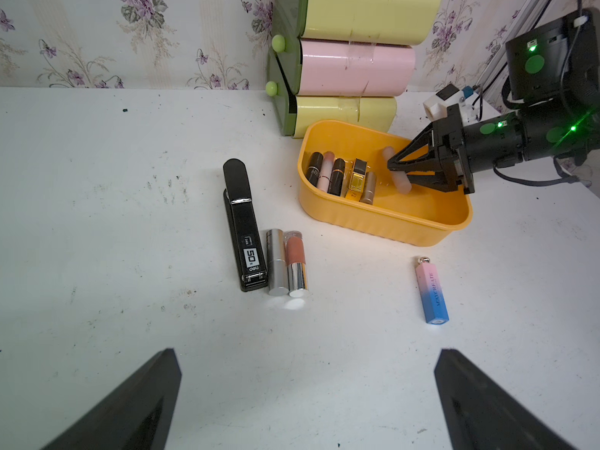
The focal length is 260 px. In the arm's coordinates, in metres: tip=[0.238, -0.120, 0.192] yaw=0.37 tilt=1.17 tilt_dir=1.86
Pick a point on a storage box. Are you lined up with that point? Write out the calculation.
Storage box: at (382, 225)
Spot straight below the gripper: (276, 410)
Error right in the image ≈ 0.119 m
Error up in the image ≈ 0.189 m
Image right, in the arm's axes = (cos(yaw), sin(yaw)) = (cos(0.37), sin(0.37)) = (0.932, 0.362)
Image up, in the arm's axes = (-sin(yaw), cos(yaw)) = (-0.362, 0.932)
Move = error right · image right + error up · image up = 0.119 · (0.932, 0.362) + 0.189 · (-0.362, 0.932) = (0.042, 0.219) m
Goal = tip + move = (0.238, -0.120) + (0.042, 0.219) = (0.280, 0.099) m
Length of the move = √(0.042² + 0.219²) = 0.223 m
Lined up (within 0.02 m)? 0.223 ≥ 0.02, so no
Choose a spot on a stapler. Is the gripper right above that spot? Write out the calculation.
Stapler: at (242, 225)
Spot straight below the gripper: (276, 410)
Error right in the image ≈ -0.056 m
Error up in the image ≈ 0.156 m
Image right, in the arm's axes = (cos(yaw), sin(yaw)) = (cos(0.37), sin(0.37)) = (0.932, 0.362)
Image up, in the arm's axes = (-sin(yaw), cos(yaw)) = (-0.362, 0.932)
Move = error right · image right + error up · image up = -0.056 · (0.932, 0.362) + 0.156 · (-0.362, 0.932) = (-0.109, 0.125) m
Goal = tip + move = (0.238, -0.120) + (-0.109, 0.125) = (0.129, 0.005) m
Length of the move = √((-0.109)² + 0.125²) = 0.166 m
Lined up (within 0.02 m)? 0.166 ≥ 0.02, so no
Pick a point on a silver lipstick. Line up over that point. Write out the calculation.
Silver lipstick: at (276, 262)
Spot straight below the gripper: (276, 410)
Error right in the image ≈ -0.014 m
Error up in the image ≈ 0.130 m
Image right, in the arm's axes = (cos(yaw), sin(yaw)) = (cos(0.37), sin(0.37)) = (0.932, 0.362)
Image up, in the arm's axes = (-sin(yaw), cos(yaw)) = (-0.362, 0.932)
Move = error right · image right + error up · image up = -0.014 · (0.932, 0.362) + 0.130 · (-0.362, 0.932) = (-0.060, 0.116) m
Goal = tip + move = (0.238, -0.120) + (-0.060, 0.116) = (0.178, -0.004) m
Length of the move = √((-0.060)² + 0.116²) = 0.131 m
Lined up before the move (within 0.02 m)? 0.131 ≥ 0.02, so no
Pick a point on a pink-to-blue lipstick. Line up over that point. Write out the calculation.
Pink-to-blue lipstick: at (432, 289)
Spot straight below the gripper: (276, 410)
Error right in the image ≈ 0.179 m
Error up in the image ≈ 0.116 m
Image right, in the arm's axes = (cos(yaw), sin(yaw)) = (cos(0.37), sin(0.37)) = (0.932, 0.362)
Image up, in the arm's axes = (-sin(yaw), cos(yaw)) = (-0.362, 0.932)
Move = error right · image right + error up · image up = 0.179 · (0.932, 0.362) + 0.116 · (-0.362, 0.932) = (0.125, 0.173) m
Goal = tip + move = (0.238, -0.120) + (0.125, 0.173) = (0.363, 0.053) m
Length of the move = √(0.125² + 0.173²) = 0.213 m
Lined up before the move (within 0.02 m)? 0.213 ≥ 0.02, so no
